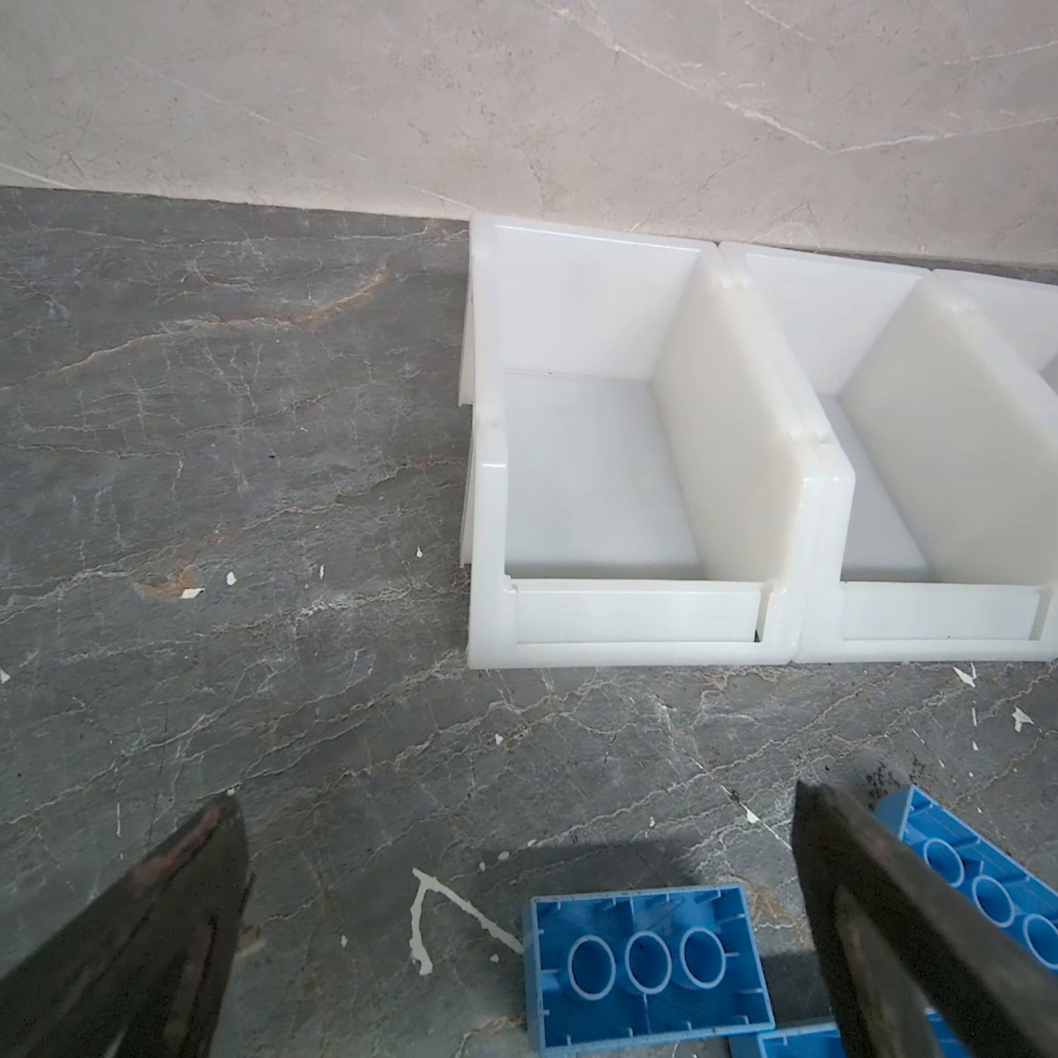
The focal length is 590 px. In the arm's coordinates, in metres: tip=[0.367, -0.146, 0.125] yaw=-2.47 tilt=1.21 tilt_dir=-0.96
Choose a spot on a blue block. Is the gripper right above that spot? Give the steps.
Blue block: at (644, 972)
Where the gripper would land: (469, 952)
Error right in the picture ≈ 0.048 m
Error up in the picture ≈ -0.006 m
Picture right, in the arm's axes = (cos(yaw), sin(yaw)) = (cos(-2.47), sin(-2.47)) = (-0.783, -0.622)
Picture up, in the arm's axes = (-sin(yaw), cos(yaw)) = (0.622, -0.783)
Move = error right × picture right + error up × picture up = 0.048 × (-0.783, -0.622) + (-0.006) × (0.622, -0.783) = (-0.041, -0.025) m
Target = tip + move = (0.367, -0.146) + (-0.041, -0.025) = (0.326, -0.171) m
Length of the move = √((-0.041)² + (-0.025)²) = 0.048 m
Lined up (within 0.02 m)? 0.048 ≥ 0.02, so no
